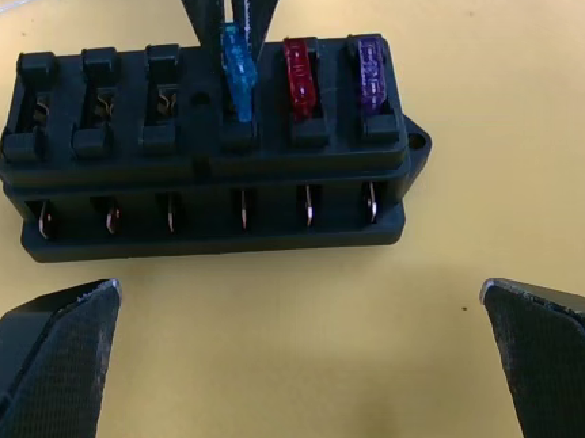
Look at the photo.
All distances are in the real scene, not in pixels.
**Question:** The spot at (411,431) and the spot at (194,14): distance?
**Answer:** 9.4 cm

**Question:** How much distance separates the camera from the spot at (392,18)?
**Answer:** 16.1 cm

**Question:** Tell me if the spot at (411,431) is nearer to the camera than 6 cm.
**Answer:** No

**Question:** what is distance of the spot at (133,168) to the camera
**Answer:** 10.9 cm

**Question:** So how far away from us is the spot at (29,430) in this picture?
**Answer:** 6.1 cm

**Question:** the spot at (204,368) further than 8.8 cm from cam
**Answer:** Yes

